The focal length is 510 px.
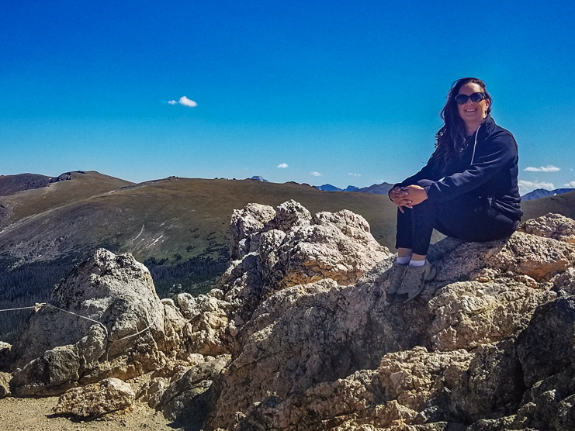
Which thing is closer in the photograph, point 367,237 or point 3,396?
point 3,396

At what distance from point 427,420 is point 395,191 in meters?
2.98

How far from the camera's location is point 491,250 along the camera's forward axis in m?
8.10

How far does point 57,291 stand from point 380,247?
10.1 meters

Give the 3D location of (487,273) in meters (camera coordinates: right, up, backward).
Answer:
(2.93, -0.85, -7.85)

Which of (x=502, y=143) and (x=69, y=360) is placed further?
(x=69, y=360)

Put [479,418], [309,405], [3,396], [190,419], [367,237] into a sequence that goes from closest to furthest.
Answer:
[479,418] → [309,405] → [190,419] → [3,396] → [367,237]

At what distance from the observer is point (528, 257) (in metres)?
7.97

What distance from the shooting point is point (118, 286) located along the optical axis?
49.4 ft

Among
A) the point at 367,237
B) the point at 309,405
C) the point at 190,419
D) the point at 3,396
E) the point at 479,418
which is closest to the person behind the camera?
the point at 479,418

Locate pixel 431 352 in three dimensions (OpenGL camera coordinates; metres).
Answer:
(1.88, -1.81, -7.01)

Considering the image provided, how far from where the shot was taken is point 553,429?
417cm

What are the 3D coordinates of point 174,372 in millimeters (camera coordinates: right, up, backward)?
(-2868, -3950, -12785)

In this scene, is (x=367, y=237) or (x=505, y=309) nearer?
(x=505, y=309)

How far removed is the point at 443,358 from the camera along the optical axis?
661cm

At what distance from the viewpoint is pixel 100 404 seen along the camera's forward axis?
1045 centimetres

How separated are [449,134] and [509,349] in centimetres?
324

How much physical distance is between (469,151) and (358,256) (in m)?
6.98

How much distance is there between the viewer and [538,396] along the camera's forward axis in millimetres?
4616

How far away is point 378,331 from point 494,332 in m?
1.66

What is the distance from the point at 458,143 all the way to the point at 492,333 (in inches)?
105

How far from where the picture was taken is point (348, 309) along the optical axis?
863 centimetres

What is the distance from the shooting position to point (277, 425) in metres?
6.68
